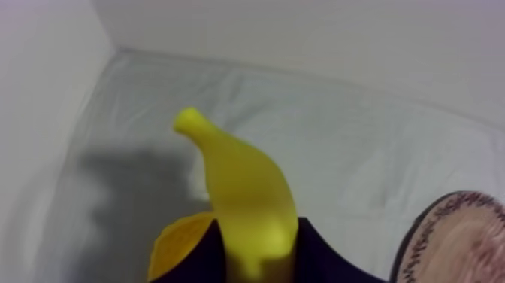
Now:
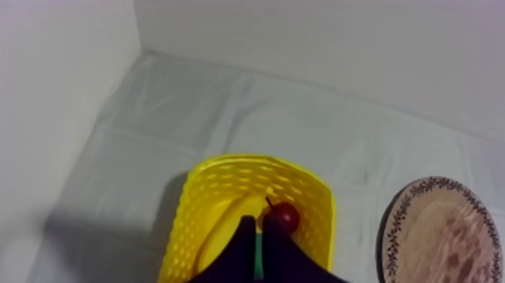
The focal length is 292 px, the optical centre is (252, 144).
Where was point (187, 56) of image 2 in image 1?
[166, 50]
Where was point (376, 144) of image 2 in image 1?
[399, 153]
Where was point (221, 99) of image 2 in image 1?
[207, 106]
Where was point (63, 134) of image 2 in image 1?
[32, 174]
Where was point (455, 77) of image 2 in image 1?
[497, 69]
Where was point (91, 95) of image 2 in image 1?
[57, 120]
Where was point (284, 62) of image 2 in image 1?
[284, 51]
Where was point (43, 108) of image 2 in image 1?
[0, 159]
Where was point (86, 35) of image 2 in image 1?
[34, 58]
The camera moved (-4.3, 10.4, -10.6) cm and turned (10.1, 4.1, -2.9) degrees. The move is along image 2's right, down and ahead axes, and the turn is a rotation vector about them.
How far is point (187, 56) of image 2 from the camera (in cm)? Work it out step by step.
Match in image 1: (166, 50)
Lens distortion: too large to triangulate
Depth ~ 62.2 cm
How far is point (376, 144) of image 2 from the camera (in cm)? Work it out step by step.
Match in image 1: (399, 153)
Lens distortion: too large to triangulate
Depth ~ 55.3 cm
